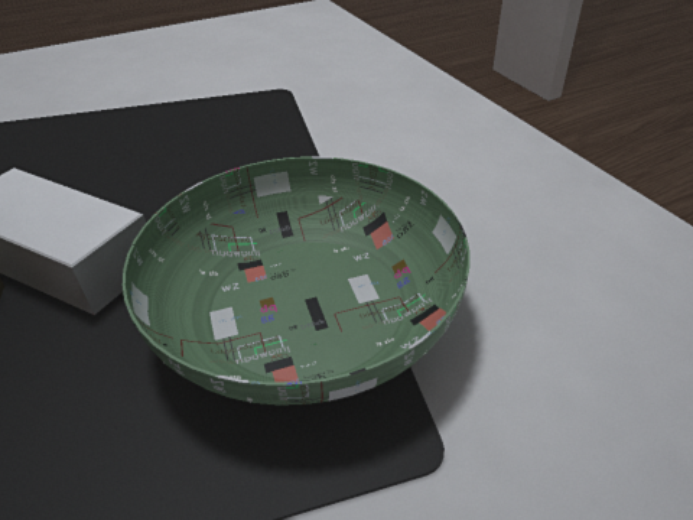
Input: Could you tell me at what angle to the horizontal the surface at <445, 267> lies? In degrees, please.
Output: Approx. 51 degrees
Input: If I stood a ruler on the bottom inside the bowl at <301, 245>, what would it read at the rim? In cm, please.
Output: Approx. 3.7 centimetres
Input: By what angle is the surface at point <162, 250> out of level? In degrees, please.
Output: Approx. 64 degrees
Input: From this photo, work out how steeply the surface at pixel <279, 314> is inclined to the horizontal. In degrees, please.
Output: Approx. 0 degrees
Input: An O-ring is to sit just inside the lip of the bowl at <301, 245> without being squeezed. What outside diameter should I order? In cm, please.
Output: Approx. 15.0 centimetres
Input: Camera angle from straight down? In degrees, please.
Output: Approx. 48 degrees
